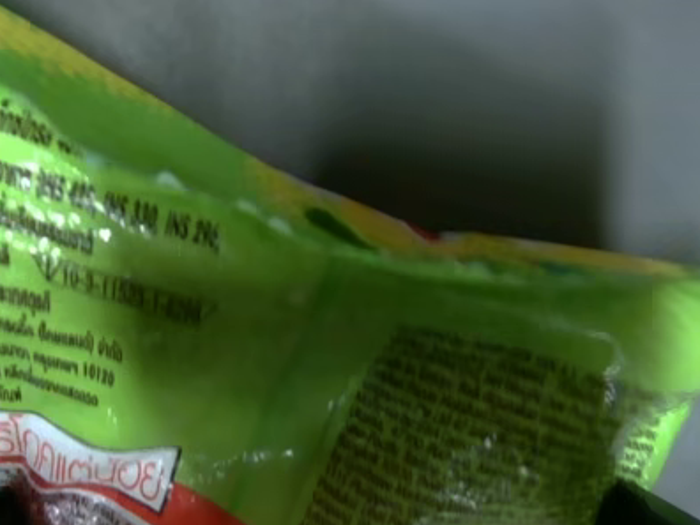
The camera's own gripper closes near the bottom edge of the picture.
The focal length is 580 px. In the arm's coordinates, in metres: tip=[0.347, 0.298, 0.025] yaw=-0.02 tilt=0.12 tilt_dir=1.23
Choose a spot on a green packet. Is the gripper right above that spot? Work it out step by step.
Green packet: at (322, 405)
Going straight down, the gripper lands at: (309, 515)
Gap right in the image ≈ 0.002 m
Gap up in the image ≈ 0.022 m
Image right, in the arm's axes = (cos(yaw), sin(yaw)) = (cos(-0.02), sin(-0.02)) = (1.000, -0.020)
Image up, in the arm's axes = (-sin(yaw), cos(yaw)) = (0.020, 1.000)
Move = gap right × image right + gap up × image up = 0.002 × (1.000, -0.020) + 0.022 × (0.020, 1.000) = (0.002, 0.022) m
Target = tip + move = (0.347, 0.298) + (0.002, 0.022) = (0.349, 0.320) m
Length of the move = √(0.002² + 0.022²) = 0.022 m
Lined up (within 0.02 m)? 0.022 ≥ 0.02, so no
